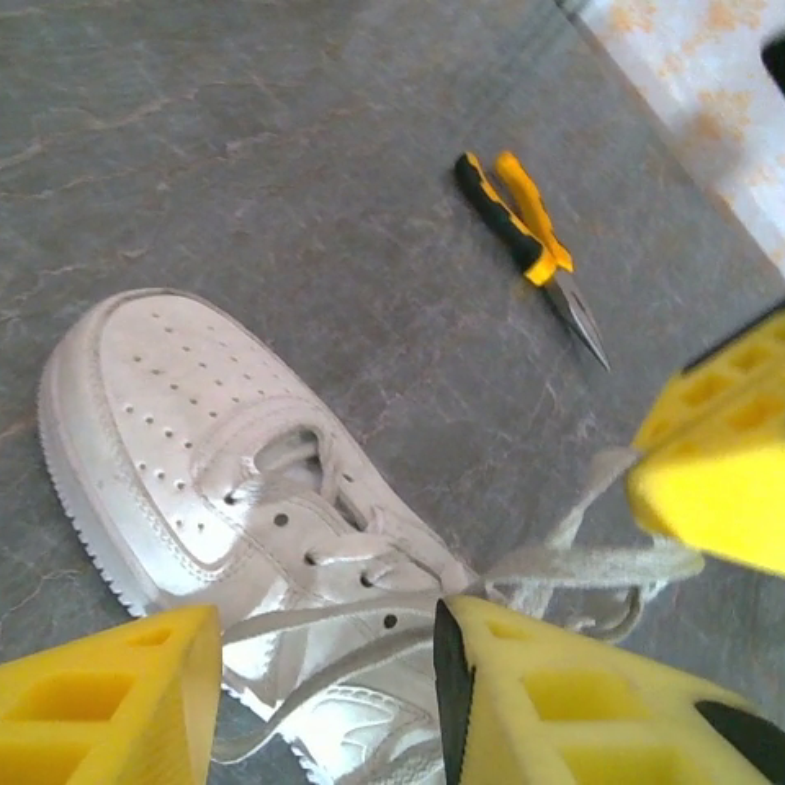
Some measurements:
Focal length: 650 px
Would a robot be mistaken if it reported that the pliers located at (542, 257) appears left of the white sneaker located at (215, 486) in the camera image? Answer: yes
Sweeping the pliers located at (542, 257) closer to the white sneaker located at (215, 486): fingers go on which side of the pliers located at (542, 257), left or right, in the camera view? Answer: right
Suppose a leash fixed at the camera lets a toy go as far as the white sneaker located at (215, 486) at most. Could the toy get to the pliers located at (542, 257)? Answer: no
